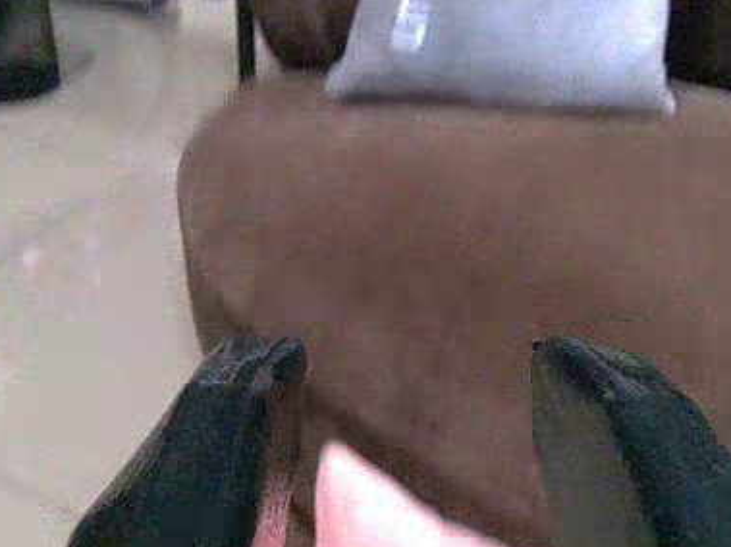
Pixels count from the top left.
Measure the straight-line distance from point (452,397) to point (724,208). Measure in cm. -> 22.2 centimetres
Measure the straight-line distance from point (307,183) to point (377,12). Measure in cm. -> 15.4 centimetres
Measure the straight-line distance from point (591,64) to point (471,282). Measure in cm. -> 23.1 centimetres
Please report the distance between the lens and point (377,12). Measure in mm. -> 575 millimetres
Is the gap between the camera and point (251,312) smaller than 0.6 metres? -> Yes
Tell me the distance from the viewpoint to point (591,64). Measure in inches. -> 22.3 inches
